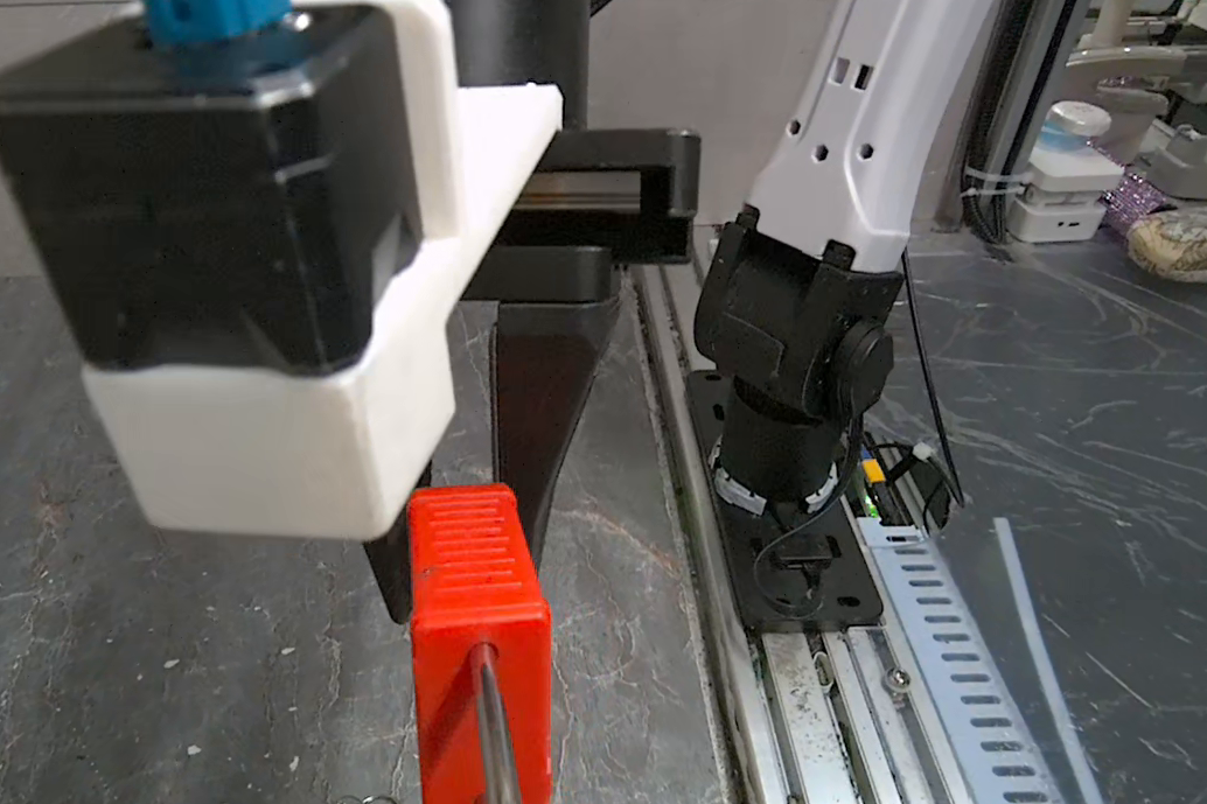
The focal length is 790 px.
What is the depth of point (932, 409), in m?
0.51
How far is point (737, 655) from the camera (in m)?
0.38
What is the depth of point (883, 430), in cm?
49.6
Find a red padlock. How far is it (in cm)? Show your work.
Position in the image: (476, 591)
Opposite edges: (413, 662), (551, 654)
Span in pixels = √((551 − 413)² + (662 − 654)²) = 138 px
Actual span ≈ 2.0 cm
Distance from the camera = focal length × actual span / span in pixels = 790 × 2.0 / 138 = 11.4 cm
